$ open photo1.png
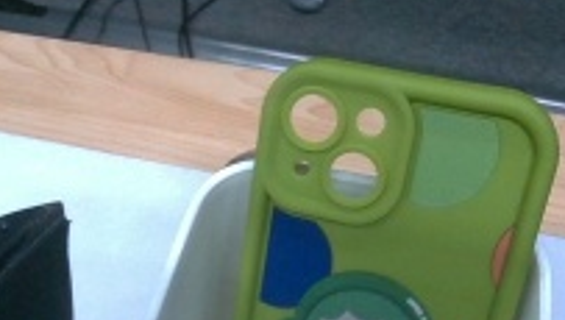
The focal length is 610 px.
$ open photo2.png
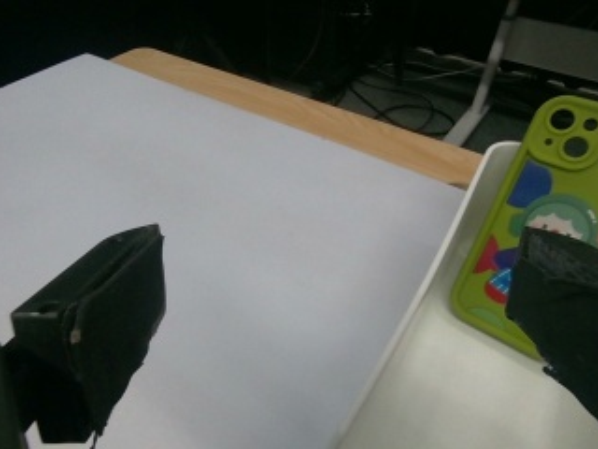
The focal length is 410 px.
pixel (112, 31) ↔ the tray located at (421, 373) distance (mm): 1408
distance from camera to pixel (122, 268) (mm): 73
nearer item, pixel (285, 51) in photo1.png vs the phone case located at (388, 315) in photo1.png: phone case located at (388, 315) in photo1.png
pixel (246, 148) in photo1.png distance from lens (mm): 338
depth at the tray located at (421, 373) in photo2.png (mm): 249
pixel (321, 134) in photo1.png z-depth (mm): 170
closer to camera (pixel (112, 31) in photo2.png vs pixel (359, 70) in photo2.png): pixel (112, 31) in photo2.png
